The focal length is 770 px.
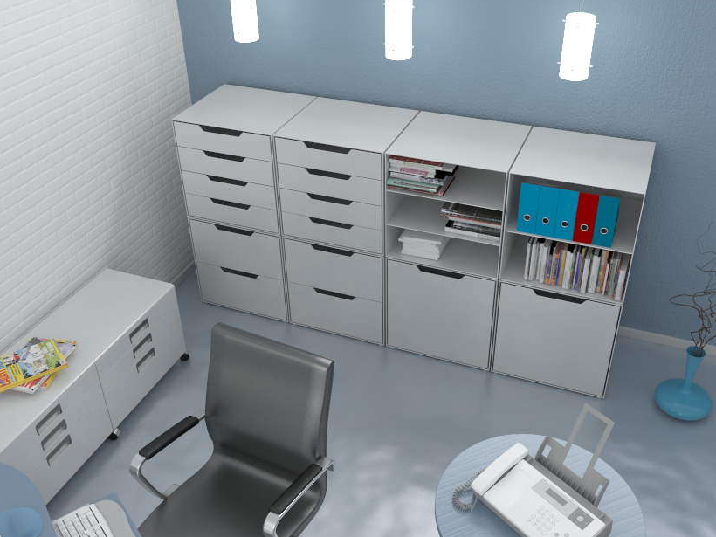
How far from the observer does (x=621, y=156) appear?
3.44m

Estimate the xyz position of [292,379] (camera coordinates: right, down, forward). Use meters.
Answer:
(-0.23, 0.38, 2.70)

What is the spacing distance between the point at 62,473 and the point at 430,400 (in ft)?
5.59

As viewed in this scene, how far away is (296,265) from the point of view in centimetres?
411

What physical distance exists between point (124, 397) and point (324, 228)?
49.3 inches

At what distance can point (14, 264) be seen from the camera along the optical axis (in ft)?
11.4

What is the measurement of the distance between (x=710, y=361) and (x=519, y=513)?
223 cm

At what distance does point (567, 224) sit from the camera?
338cm

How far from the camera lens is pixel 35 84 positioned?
337 centimetres

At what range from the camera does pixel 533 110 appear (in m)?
3.73

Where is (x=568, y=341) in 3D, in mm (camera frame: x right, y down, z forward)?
(1008, 350, 3695)

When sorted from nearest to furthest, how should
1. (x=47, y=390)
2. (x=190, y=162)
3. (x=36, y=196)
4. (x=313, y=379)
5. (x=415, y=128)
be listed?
(x=313, y=379)
(x=47, y=390)
(x=36, y=196)
(x=415, y=128)
(x=190, y=162)

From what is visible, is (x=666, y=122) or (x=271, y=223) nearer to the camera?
(x=666, y=122)

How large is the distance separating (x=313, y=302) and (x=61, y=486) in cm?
153

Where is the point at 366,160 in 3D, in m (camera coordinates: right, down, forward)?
(0.04, -0.50, 3.59)

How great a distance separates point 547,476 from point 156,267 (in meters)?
2.84

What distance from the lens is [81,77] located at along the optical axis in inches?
143

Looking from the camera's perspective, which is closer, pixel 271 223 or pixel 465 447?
pixel 465 447

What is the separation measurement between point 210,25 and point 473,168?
64.5 inches

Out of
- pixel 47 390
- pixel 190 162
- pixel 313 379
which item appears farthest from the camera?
pixel 190 162

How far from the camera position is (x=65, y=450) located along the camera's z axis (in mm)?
3336

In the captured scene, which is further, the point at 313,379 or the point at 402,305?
the point at 402,305

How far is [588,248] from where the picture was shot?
139 inches
